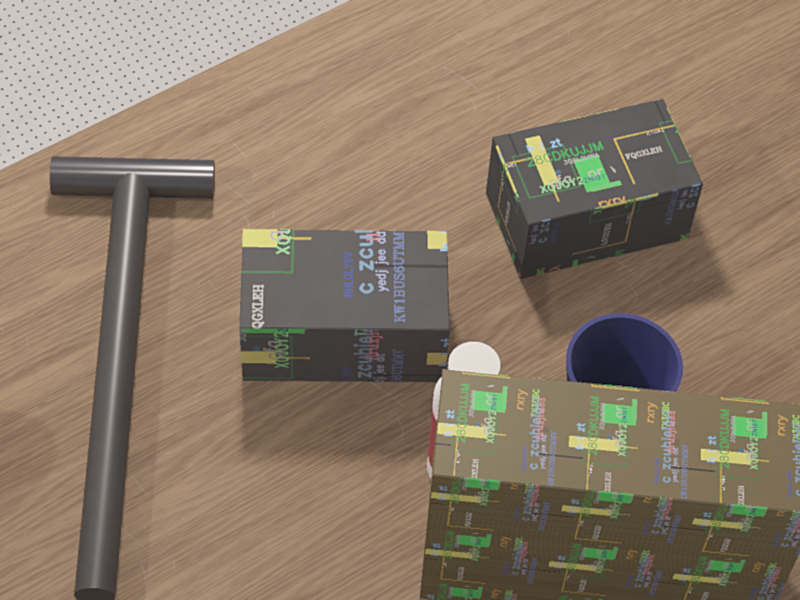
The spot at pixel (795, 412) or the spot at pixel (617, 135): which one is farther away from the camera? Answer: The spot at pixel (617, 135).
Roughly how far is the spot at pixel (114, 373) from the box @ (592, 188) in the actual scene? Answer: Approx. 0.33 metres.
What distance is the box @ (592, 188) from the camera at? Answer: Approx. 1.31 metres.
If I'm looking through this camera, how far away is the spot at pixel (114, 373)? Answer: Approx. 1.27 metres.
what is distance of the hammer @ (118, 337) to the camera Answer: Approx. 1.29 metres.
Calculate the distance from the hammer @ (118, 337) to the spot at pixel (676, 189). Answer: Approx. 0.38 metres.
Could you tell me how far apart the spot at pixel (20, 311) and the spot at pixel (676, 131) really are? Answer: Approx. 0.45 metres.
